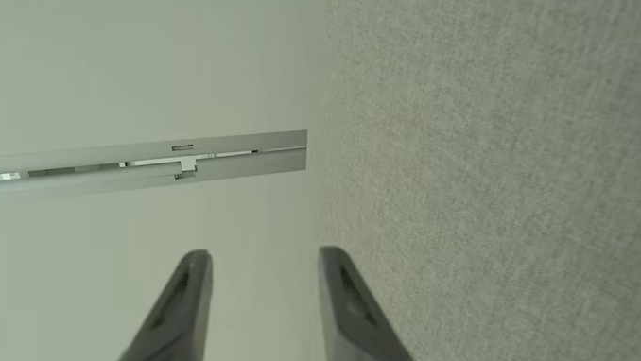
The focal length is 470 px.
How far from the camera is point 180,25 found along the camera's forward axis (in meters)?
0.685

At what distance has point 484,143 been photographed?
184 mm

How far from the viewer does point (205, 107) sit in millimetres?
746

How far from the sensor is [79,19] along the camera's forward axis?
0.643 metres

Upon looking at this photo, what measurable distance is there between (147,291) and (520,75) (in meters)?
0.842

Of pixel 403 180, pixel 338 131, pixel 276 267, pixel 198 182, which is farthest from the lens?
pixel 276 267

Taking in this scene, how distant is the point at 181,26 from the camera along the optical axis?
68.7 centimetres

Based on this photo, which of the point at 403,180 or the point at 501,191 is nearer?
the point at 501,191

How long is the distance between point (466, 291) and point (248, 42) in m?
0.607

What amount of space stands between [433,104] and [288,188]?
0.644 m

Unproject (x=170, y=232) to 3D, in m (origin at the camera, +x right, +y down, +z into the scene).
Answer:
(-0.274, 0.094, 0.823)

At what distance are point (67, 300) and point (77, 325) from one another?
2.60 inches

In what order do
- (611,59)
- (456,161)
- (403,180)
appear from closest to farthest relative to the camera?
(611,59), (456,161), (403,180)

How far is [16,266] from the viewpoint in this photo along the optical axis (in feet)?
2.515

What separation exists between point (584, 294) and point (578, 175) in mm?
35

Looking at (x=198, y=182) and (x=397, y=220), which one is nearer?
(x=397, y=220)

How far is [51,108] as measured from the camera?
2.235 feet

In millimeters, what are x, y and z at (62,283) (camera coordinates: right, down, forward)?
(-485, 194, 807)

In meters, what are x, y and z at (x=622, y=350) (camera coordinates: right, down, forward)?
(0.082, 0.047, 0.136)

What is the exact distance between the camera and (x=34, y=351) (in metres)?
0.852

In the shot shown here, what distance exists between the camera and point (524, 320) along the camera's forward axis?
0.554 feet

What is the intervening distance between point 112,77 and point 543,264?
680 millimetres

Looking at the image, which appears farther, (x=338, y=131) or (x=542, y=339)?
(x=338, y=131)
